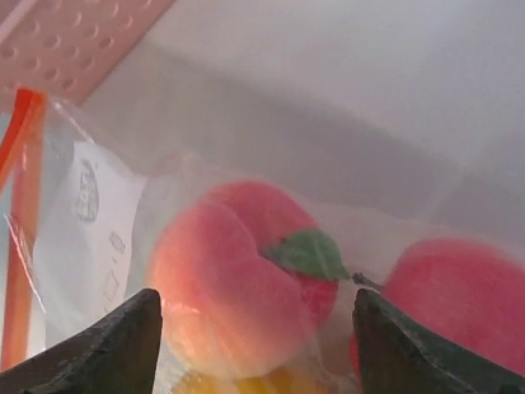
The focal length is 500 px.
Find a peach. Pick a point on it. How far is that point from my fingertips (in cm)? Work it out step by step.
Where the fingertips would meet: at (255, 297), depth: about 14.9 cm
Peach: at (239, 314), depth: about 16.7 cm
Forward = object depth - fingertip depth = 16.7 - 14.9 = 1.8 cm
Right of the fingertips: about -0.6 cm
Down from the fingertips: about 0.8 cm
Distance = sqrt(forward^2 + right^2 + down^2) = sqrt(1.8^2 + (-0.6)^2 + 0.8^2) = 2.1 cm
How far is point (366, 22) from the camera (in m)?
0.251
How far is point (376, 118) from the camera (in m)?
0.249
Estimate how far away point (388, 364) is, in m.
0.110
